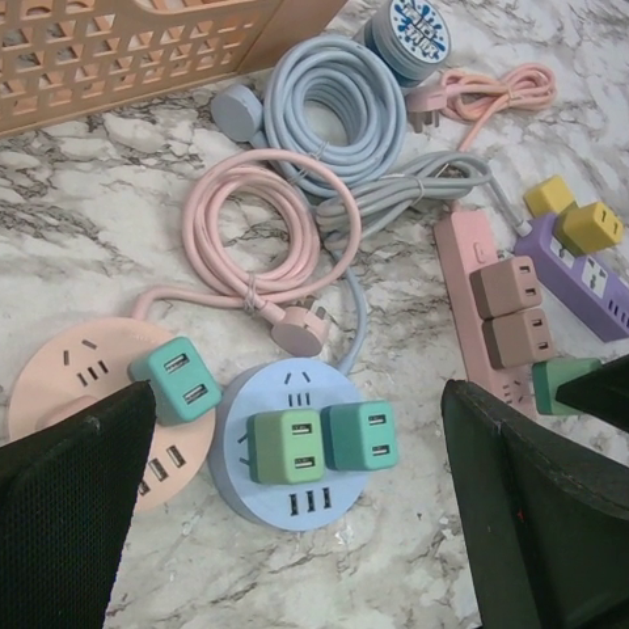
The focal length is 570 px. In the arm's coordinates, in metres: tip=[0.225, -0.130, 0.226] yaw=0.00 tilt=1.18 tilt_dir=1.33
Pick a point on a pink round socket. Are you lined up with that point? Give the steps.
Pink round socket: at (75, 380)
Where the gripper would land if lowered vertically: (120, 431)
Offset right in the picture ≈ -0.031 m
Offset up in the picture ≈ 0.024 m
Picture right, in the arm's axes = (cos(yaw), sin(yaw)) = (cos(0.00), sin(0.00)) = (1.000, 0.000)
Picture up, in the arm's axes = (-sin(yaw), cos(yaw)) = (0.000, 1.000)
Move = offset right × picture right + offset up × picture up = -0.031 × (1.000, 0.000) + 0.024 × (0.000, 1.000) = (-0.031, 0.024) m
New position = tip + move = (0.225, -0.130) + (-0.031, 0.024) = (0.194, -0.106) m
Length of the move = √((-0.031)² + 0.024²) = 0.039 m
Lined up (within 0.02 m)? 0.039 ≥ 0.02, so no
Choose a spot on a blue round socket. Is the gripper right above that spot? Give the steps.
Blue round socket: at (292, 385)
Where the gripper would land if lowered vertically: (120, 431)
Offset right in the picture ≈ 0.098 m
Offset up in the picture ≈ 0.030 m
Picture right, in the arm's axes = (cos(yaw), sin(yaw)) = (cos(0.00), sin(0.00)) = (1.000, 0.000)
Picture up, in the arm's axes = (-sin(yaw), cos(yaw)) = (0.000, 1.000)
Move = offset right × picture right + offset up × picture up = 0.098 × (1.000, 0.000) + 0.030 × (0.000, 1.000) = (0.098, 0.030) m
New position = tip + move = (0.225, -0.130) + (0.098, 0.030) = (0.323, -0.100) m
Length of the move = √(0.098² + 0.030²) = 0.102 m
Lined up (within 0.02 m)? 0.102 ≥ 0.02, so no
